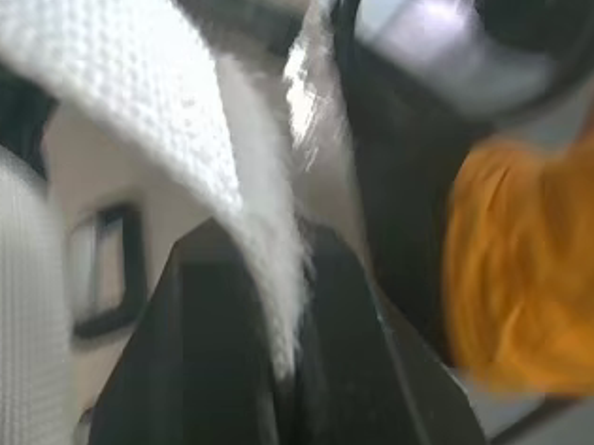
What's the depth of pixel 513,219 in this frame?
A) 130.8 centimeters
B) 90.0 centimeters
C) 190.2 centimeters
B)

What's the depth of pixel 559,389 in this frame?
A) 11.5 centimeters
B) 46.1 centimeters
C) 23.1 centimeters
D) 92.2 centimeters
D)

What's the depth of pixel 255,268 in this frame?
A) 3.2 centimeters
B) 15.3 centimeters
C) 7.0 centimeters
C)

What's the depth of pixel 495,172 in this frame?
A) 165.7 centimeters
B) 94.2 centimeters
B)

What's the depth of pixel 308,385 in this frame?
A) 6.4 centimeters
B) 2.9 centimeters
A)

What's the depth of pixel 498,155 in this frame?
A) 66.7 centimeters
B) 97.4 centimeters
B)

